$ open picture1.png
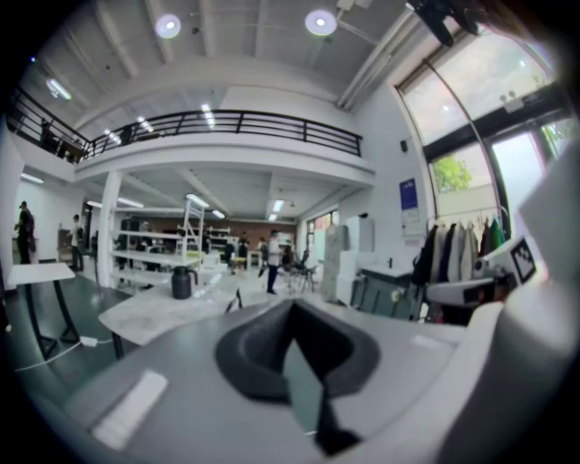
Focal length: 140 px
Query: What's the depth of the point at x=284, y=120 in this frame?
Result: Relative to the camera, the point at x=284, y=120 sits at a depth of 2.31 metres.
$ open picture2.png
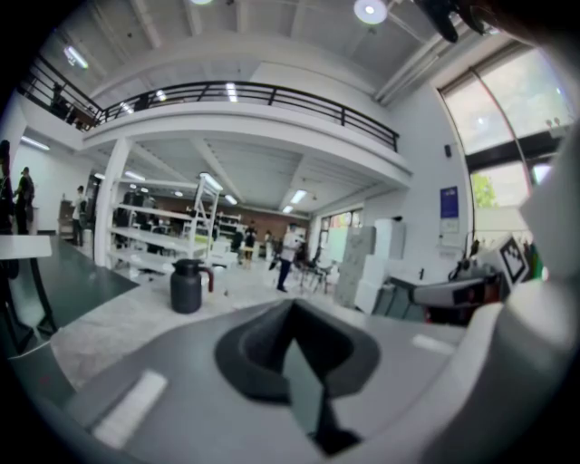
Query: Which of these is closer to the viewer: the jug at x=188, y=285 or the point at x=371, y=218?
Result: The nearer to the camera, of the jug at x=188, y=285 and the point at x=371, y=218, is the jug at x=188, y=285.
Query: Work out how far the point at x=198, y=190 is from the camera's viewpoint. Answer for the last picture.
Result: The distance from the camera to the point at x=198, y=190 is 1.50 metres.
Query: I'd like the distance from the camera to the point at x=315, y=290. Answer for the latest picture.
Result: The point at x=315, y=290 is at a depth of 3.42 metres.
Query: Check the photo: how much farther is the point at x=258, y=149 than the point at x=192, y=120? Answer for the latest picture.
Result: The depth offset of the point at x=258, y=149 relative to the point at x=192, y=120 is 0.94 metres.
